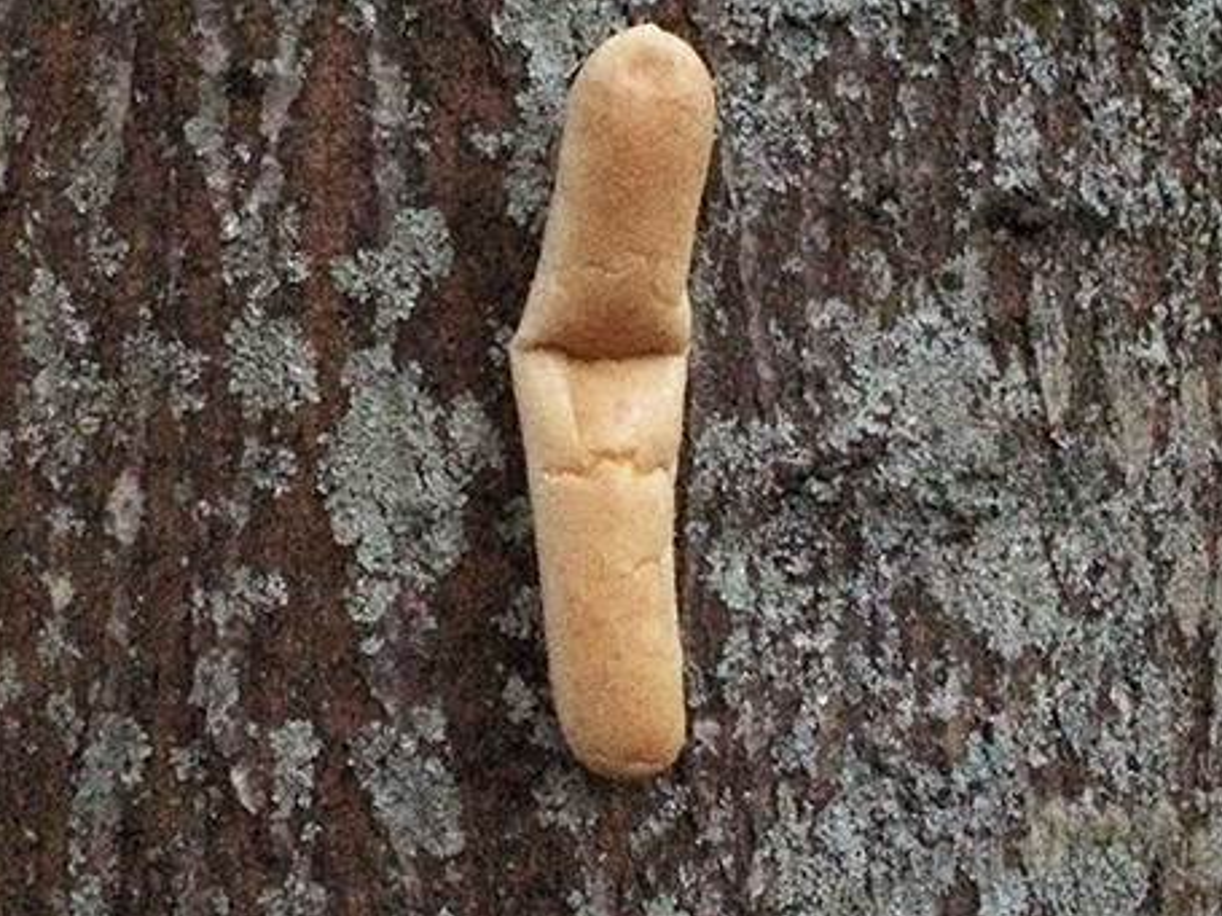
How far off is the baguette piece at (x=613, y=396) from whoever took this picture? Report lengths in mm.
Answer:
752 millimetres
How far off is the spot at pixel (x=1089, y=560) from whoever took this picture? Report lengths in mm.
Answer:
803 millimetres
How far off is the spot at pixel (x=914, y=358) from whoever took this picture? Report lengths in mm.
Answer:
787 millimetres
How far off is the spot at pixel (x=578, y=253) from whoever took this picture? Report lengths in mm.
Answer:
742 millimetres
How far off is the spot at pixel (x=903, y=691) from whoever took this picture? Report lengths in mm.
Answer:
787 millimetres
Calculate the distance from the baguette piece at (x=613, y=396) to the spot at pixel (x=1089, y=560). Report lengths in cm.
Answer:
13.7 centimetres
